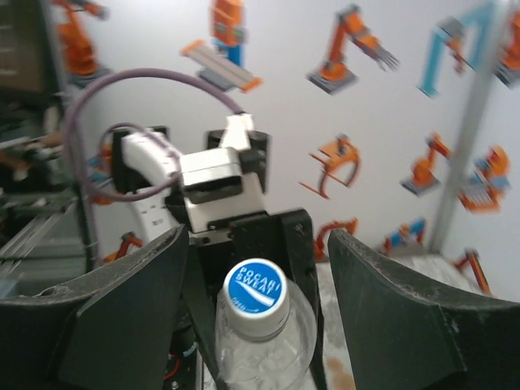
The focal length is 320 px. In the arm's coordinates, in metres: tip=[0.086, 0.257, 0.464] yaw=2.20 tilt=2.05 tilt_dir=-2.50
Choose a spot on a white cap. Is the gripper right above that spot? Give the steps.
White cap: pixel (255, 284)
Where the gripper would land: (257, 255)
Gap right in the picture ~ -0.001 m
Gap up in the picture ~ -0.014 m
Picture right, in the arm's axes = (cos(yaw), sin(yaw)) = (cos(2.20), sin(2.20)) = (-0.589, 0.808)
Picture up, in the arm's axes = (-sin(yaw), cos(yaw)) = (-0.808, -0.589)
Move = gap right * picture right + gap up * picture up = -0.001 * (-0.589, 0.808) + (-0.014) * (-0.808, -0.589) = (0.012, 0.007) m
Target = tip + move = (0.086, 0.257) + (0.012, 0.007) = (0.098, 0.264) m
Distance to move = sqrt(0.012**2 + 0.007**2) = 0.014 m
Lined up (within 0.02 m)? 0.014 < 0.02, so yes
